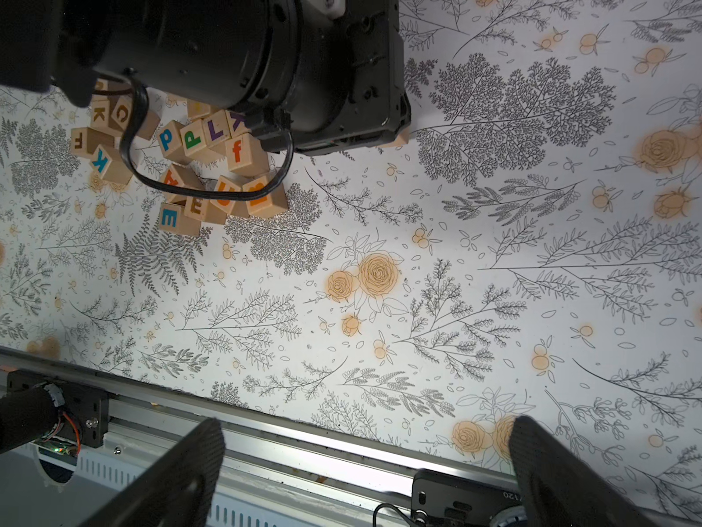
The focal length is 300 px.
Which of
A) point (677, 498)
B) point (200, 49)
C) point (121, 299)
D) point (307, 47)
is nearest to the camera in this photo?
point (200, 49)

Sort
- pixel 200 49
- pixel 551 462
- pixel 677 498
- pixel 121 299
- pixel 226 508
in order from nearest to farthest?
pixel 551 462 < pixel 200 49 < pixel 677 498 < pixel 226 508 < pixel 121 299

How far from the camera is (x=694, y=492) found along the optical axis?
0.678 feet

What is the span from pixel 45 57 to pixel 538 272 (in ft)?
0.96

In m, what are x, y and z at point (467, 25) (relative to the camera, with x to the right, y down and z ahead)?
(0.105, -0.198, 0.260)

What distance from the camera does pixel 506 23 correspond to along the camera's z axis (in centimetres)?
25.0

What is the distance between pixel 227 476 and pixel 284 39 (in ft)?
1.30

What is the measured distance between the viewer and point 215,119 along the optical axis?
31.1 centimetres

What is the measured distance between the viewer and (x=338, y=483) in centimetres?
30.2

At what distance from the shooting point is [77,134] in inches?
14.75

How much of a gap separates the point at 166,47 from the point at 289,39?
0.05 m

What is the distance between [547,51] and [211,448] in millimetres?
335

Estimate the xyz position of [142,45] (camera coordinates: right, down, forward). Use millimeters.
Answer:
(-67, -66, 98)

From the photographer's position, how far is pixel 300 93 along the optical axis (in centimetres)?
14.4

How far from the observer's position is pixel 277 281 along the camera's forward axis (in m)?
0.32

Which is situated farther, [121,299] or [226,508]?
[121,299]

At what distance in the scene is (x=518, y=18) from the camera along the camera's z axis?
0.810ft

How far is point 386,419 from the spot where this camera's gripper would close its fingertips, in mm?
210

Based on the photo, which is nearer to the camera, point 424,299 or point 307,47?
point 307,47

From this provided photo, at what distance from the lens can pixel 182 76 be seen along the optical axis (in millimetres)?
114

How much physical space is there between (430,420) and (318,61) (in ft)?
0.90

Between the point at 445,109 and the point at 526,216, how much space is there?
0.11m

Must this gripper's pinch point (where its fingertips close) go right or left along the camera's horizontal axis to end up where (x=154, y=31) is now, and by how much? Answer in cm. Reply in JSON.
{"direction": "left", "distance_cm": 6.8}

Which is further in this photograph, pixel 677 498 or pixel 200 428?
pixel 677 498

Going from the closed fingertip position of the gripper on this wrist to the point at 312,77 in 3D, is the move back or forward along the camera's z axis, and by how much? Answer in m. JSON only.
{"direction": "forward", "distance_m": 0.049}

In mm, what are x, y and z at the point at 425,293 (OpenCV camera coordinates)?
(70, 26, 271)

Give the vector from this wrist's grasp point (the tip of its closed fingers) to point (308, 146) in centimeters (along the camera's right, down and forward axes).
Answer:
(-3.1, -12.1, 9.4)
